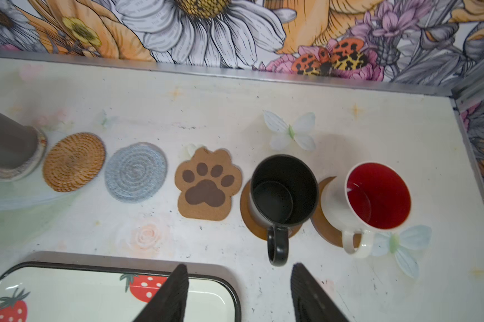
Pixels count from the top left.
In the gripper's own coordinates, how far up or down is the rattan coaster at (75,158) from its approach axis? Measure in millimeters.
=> down: 53
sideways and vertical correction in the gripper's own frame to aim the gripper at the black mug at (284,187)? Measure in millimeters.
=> right: 79, down: 81
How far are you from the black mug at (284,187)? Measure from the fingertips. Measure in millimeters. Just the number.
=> 232
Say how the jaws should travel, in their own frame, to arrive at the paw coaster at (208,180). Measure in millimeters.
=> left: 50, down: 80, forward: 223
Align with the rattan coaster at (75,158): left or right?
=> left
